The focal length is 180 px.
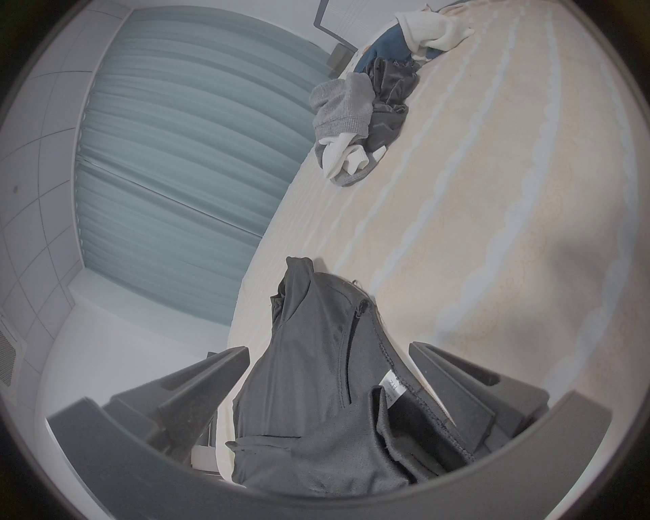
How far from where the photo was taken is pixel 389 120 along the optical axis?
0.214 metres

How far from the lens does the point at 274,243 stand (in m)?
0.717

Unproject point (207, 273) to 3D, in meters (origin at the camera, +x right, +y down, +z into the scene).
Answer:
(-1.326, 0.157, 1.764)

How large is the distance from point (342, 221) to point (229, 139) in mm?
1435

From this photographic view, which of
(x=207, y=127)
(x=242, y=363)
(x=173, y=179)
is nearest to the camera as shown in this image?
(x=242, y=363)

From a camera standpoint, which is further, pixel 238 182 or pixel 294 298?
pixel 238 182

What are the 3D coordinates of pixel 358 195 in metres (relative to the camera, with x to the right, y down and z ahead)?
(0.054, -0.101, 0.265)

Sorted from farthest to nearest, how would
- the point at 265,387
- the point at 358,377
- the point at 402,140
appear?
1. the point at 265,387
2. the point at 402,140
3. the point at 358,377

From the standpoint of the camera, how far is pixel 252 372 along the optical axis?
1.214 ft

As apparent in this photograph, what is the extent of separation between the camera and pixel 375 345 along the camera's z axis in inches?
5.44

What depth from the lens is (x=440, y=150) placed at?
14.8cm

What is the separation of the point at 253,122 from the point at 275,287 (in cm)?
135.2

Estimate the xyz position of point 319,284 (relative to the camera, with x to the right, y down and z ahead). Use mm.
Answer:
(-6, 33, 230)

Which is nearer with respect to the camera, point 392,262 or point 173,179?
point 392,262

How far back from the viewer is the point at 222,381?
0.062 meters

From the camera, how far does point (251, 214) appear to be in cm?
149.8

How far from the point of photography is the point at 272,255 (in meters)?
0.664

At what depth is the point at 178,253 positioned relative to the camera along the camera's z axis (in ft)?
5.035

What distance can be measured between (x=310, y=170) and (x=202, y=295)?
6.868 ft

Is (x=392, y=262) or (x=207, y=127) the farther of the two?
(x=207, y=127)

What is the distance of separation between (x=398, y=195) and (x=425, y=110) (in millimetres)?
159

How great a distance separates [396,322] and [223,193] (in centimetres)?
164.0

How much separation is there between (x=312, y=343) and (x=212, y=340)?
261.1 cm
